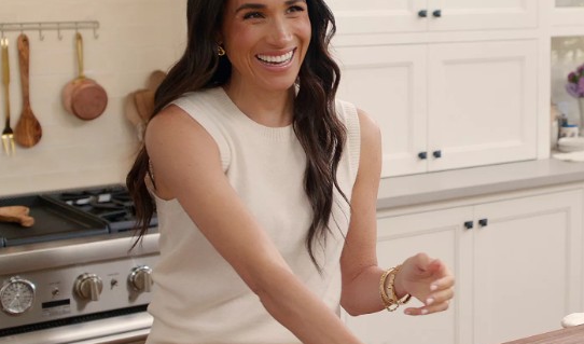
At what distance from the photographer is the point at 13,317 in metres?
2.68

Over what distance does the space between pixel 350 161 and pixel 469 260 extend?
1507 mm

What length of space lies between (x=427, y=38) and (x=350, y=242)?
1553 millimetres

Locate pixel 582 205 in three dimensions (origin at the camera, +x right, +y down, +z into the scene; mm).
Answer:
(1049, 121, 3741)

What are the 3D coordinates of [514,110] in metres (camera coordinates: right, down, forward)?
(0.82, -0.23, 3.82)

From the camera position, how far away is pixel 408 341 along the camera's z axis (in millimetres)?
3389

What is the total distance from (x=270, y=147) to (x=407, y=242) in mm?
1427

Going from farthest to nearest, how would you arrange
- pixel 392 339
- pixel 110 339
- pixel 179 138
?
pixel 392 339, pixel 110 339, pixel 179 138

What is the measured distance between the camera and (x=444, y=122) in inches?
143

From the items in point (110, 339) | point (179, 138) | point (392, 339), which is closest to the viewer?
point (179, 138)

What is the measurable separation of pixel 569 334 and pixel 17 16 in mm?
2158

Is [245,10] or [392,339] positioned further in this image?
[392,339]

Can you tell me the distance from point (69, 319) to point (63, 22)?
43.4 inches

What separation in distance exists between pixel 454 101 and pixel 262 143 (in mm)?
1800

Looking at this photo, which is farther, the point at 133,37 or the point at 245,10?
the point at 133,37

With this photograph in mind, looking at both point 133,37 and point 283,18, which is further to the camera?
point 133,37

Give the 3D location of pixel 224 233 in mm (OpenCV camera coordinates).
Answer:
(-111, 101, 1719)

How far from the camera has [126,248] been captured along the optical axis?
2824 mm

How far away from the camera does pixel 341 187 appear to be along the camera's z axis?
206cm

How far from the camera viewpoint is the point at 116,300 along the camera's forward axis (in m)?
2.83

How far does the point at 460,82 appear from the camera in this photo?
365 cm

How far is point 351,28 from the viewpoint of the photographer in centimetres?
333

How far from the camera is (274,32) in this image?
1.90 m
